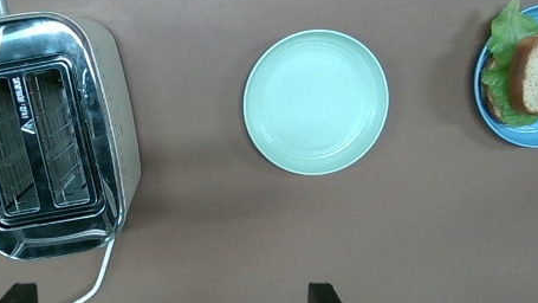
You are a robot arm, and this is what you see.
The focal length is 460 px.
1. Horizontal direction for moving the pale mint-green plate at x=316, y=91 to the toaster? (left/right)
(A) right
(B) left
B
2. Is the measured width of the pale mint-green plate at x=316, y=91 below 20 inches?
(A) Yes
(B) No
A
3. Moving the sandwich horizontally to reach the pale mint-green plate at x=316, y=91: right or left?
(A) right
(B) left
B
